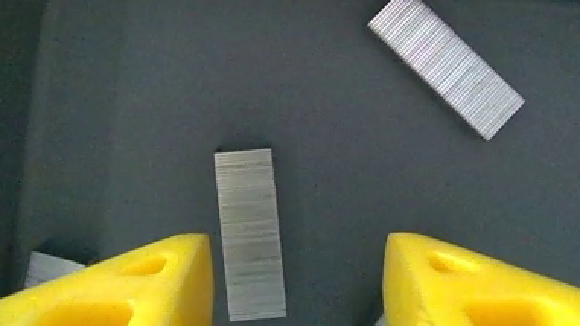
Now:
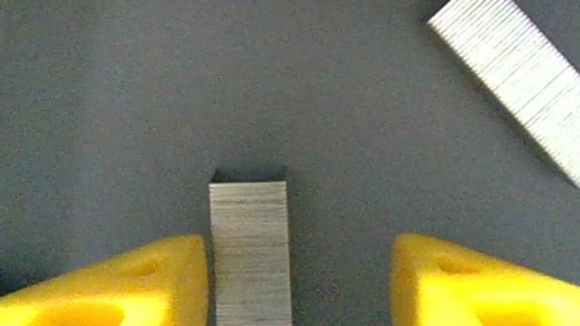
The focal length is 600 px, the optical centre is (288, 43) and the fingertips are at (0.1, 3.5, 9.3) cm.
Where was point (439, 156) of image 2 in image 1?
[382, 124]
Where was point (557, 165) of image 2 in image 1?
[469, 124]
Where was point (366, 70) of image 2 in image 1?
[324, 63]
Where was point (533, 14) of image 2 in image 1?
[443, 15]
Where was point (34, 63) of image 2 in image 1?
[75, 75]
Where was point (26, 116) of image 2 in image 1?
[69, 116]
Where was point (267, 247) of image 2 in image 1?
[259, 199]
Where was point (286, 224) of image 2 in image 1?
[273, 181]
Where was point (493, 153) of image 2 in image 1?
[422, 118]
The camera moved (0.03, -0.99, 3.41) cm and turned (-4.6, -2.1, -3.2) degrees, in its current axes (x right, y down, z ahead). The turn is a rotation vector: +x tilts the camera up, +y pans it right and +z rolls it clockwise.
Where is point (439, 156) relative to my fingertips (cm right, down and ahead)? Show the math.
In image 1: (382, 124)
Lens distortion: small
With the camera's turn undone = (382, 124) rotated by (4.6, 2.1, 3.2) degrees = (400, 81)
Shift in y = 81 − 156 = -75 px
Pixels from centre = 81 − 43 = 38 px
Depth = (focal length × move down − pixels from centre × move ahead) / shift = (600 × (-0.99) − 38 × 3.41) / (-75) = (-594 − 129.58) / (-75) = -723.58 / (-75) = 9.6 cm
Right of the camera = (x − centre x) × depth / focal length = (439 − 288) × 9.6 / 600 = 2.4 cm
Down from the camera = (y − centre y) × depth / focal length = (156 − 43) × 9.6 / 600 = 1.8 cm
Offset = (right, down, depth) − fingertips = (2.4, 1.8, 9.6) − (0.1, 3.5, 9.3) = (2.3, -1.7, 0.3) cm
Between the fingers? maybe
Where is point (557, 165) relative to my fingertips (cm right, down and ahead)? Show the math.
In image 1: (469, 124)
Lens distortion: small
With the camera's turn undone = (469, 124) rotated by (4.6, 2.1, 3.2) degrees = (488, 87)
Shift in y = 87 − 165 = -78 px
Pixels from centre = 87 − 43 = 44 px
Depth = (focal length × move down − pixels from centre × move ahead) / shift = (600 × (-0.99) − 44 × 3.41) / (-78) = (-594 − 150.04) / (-78) = -744.04 / (-78) = 9.5 cm
Right of the camera = (x − centre x) × depth / focal length = (557 − 288) × 9.5 / 600 = 4.3 cm
Down from the camera = (y − centre y) × depth / focal length = (165 − 43) × 9.5 / 600 = 1.9 cm
Offset = (right, down, depth) − fingertips = (4.3, 1.9, 9.5) − (0.1, 3.5, 9.3) = (4.2, -1.6, 0.2) cm
Between the fingers? maybe
